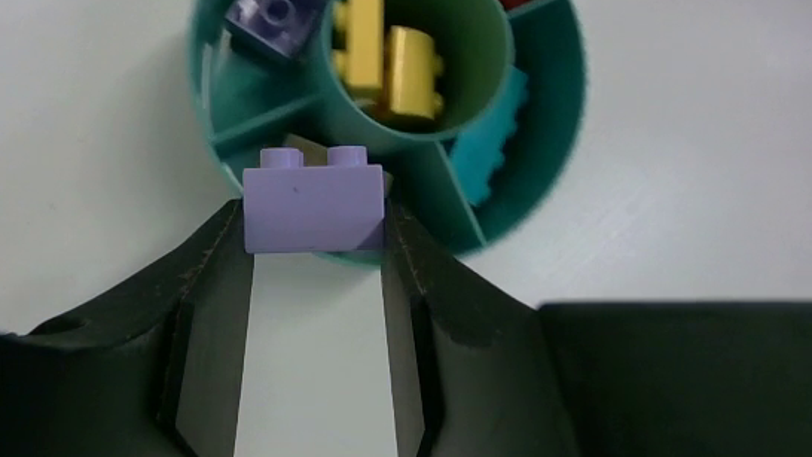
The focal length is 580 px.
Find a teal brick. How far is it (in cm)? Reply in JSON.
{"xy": [495, 145], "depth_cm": 24.8}
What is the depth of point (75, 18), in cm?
27.8
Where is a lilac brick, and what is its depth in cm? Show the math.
Pixel: (314, 207)
Endpoints: (244, 195), (385, 195)
Size in the image = 385 - 244 = 141 px
Real size ≈ 3.2 cm
Distance from the camera = focal length × real size / size in the image = 580 × 3.2 / 141 = 13.2 cm
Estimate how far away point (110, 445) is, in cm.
6.1
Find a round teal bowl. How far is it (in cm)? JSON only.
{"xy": [548, 78], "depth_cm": 24.0}
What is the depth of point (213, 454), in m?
0.101
